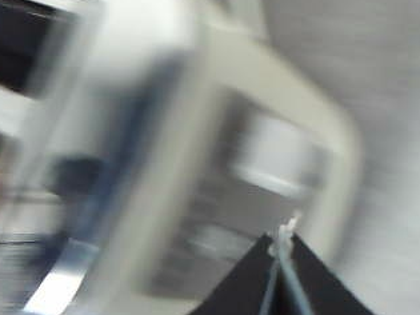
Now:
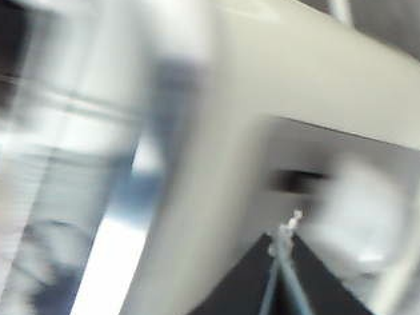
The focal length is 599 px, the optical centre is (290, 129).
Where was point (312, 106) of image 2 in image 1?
[258, 81]
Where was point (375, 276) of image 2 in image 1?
hidden
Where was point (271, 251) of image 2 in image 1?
on the gripper
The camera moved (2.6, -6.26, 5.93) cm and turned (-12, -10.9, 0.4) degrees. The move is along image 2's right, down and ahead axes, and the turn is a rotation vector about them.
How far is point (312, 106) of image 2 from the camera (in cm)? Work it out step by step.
Same point in image 1: (258, 81)
Lens distortion: small
Corrected for the turn = (258, 81) rotated by (12, 10.9, -0.4) degrees = (373, -51)
Shift in y = -51 - 106 = -157 px
Pixels from centre = -51 - 129 = -180 px
Depth = (focal length · move down - pixels from centre · move ahead) / shift = (599 · (-6.26) - (-180) · 5.93) / (-157) = (-3749.74 - (-1067.4)) / (-157) = -2682.34 / (-157) = 17.1 cm
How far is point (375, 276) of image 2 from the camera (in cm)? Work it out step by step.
Same point in image 1: hidden, so can't triangulate
Depth by eye ≈ 24.0 cm
